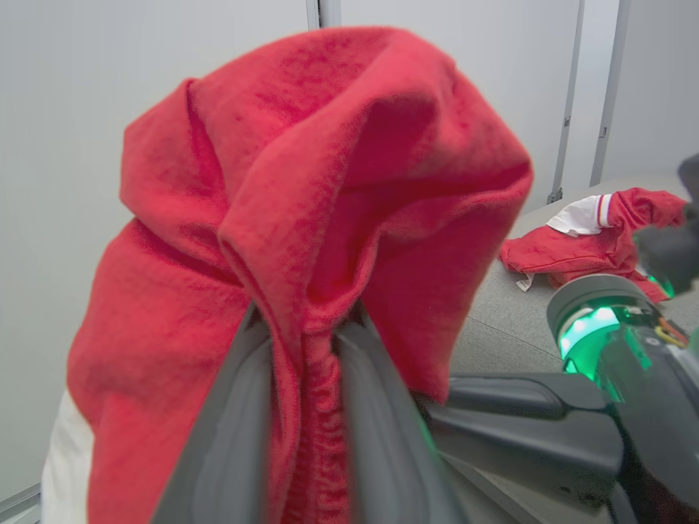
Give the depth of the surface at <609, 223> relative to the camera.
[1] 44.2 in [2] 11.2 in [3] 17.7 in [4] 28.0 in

[3]

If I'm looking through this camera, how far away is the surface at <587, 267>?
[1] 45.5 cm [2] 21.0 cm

[1]

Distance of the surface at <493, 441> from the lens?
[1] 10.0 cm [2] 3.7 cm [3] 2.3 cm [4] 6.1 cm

[1]

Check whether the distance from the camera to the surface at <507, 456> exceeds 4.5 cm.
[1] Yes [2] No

[1]

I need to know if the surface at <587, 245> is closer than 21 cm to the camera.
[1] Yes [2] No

[2]

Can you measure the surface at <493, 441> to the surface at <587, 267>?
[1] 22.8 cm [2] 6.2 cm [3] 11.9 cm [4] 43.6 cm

[4]

